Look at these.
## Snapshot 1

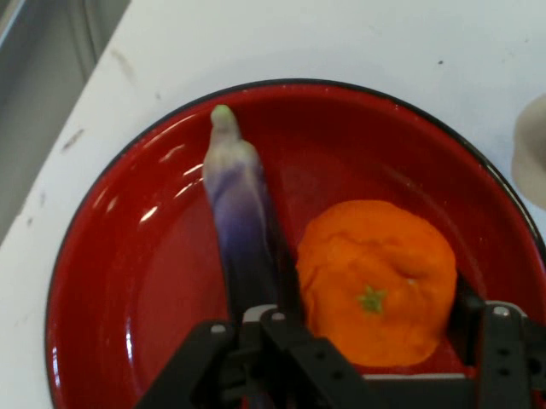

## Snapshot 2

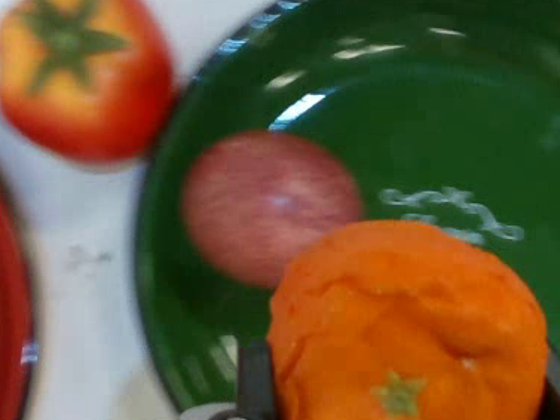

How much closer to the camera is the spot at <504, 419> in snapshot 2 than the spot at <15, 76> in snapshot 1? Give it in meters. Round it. 0.18
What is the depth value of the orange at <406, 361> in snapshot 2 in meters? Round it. 0.15
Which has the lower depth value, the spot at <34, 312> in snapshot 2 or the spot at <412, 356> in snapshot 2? spot at <412, 356> in snapshot 2
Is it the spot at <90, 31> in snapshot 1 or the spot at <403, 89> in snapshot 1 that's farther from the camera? spot at <90, 31> in snapshot 1
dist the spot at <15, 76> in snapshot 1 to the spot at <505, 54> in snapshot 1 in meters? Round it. 0.29
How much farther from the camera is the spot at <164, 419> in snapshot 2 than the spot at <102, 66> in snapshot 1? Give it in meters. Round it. 0.05
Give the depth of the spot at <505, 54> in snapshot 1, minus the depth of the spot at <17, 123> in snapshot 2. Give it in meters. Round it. -0.07
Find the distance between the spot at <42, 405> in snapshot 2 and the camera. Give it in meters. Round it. 0.37
